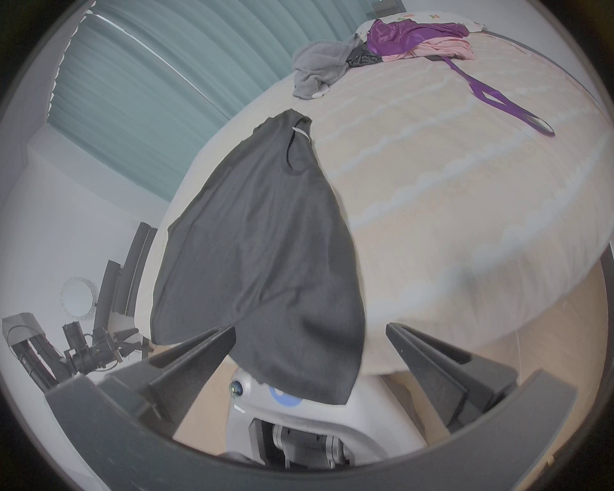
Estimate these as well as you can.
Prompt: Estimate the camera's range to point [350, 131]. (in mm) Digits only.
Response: 200

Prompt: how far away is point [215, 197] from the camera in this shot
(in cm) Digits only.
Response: 34.4

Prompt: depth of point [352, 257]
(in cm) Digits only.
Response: 13.2

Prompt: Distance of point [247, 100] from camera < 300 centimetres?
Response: yes

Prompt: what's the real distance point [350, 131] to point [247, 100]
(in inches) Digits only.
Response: 63.0

